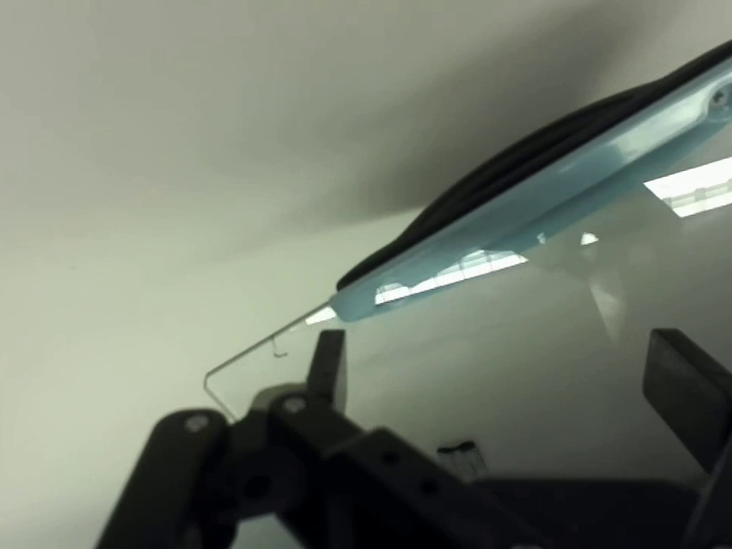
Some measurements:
Where along the depth axis is the point at (177, 352), counting from the camera? Give it in meters. Reply in plain English.
Its depth is about 0.246 m.
Where along the depth axis is the point at (357, 188), counting from the camera? Give it in meters. Reply in plain English.
Its depth is about 0.209 m.
Where along the depth axis is the point at (90, 514), counting from the camera? Give it in meters. Reply in plain English.
Its depth is about 0.291 m.
